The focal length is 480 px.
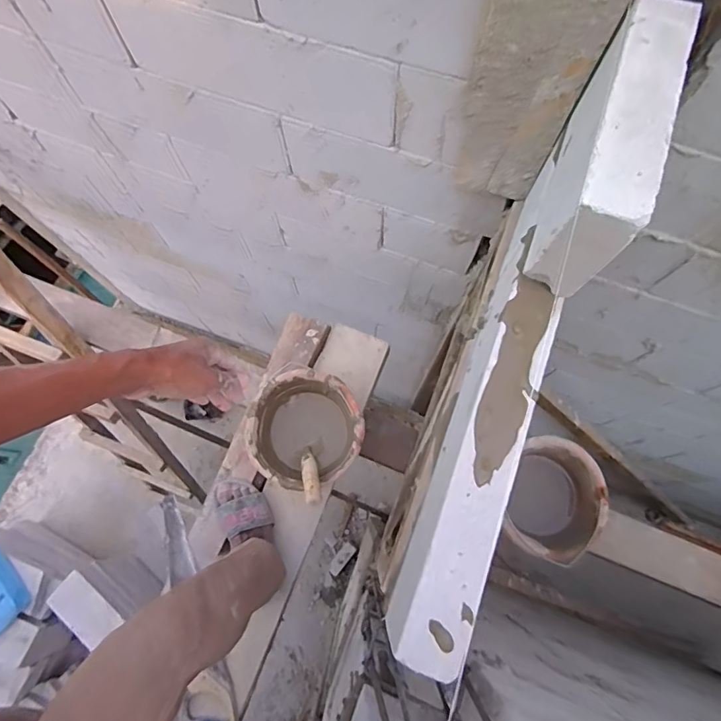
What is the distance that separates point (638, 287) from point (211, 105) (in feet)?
3.471

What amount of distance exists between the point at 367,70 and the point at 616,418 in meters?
1.690

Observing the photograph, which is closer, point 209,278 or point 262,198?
point 262,198

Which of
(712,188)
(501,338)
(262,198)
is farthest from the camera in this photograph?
(262,198)

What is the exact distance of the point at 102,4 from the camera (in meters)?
0.920

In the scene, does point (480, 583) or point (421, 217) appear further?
point (421, 217)

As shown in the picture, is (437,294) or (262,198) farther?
(437,294)

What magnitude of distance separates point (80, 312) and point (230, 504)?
78.9cm

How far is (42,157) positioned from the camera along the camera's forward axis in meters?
1.642

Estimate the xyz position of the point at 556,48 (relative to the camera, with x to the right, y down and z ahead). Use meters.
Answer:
(0.268, -0.428, 0.649)

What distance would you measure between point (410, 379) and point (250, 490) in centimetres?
155.3

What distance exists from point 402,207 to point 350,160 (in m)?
0.173

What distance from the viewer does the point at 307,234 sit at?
1458mm

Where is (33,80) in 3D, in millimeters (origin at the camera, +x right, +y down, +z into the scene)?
(-847, -726, 1226)

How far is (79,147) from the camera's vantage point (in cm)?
149.0

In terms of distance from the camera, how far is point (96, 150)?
1.456m

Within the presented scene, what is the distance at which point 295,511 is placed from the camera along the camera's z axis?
1.245 metres

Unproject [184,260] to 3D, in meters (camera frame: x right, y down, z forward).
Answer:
(-0.800, -0.458, 2.175)

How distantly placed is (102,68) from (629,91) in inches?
44.58

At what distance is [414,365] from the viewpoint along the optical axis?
245.6 centimetres

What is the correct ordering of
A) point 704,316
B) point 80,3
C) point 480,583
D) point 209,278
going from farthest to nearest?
point 209,278
point 704,316
point 80,3
point 480,583

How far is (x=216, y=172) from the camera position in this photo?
1.321 m

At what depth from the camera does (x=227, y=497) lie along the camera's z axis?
1130 mm
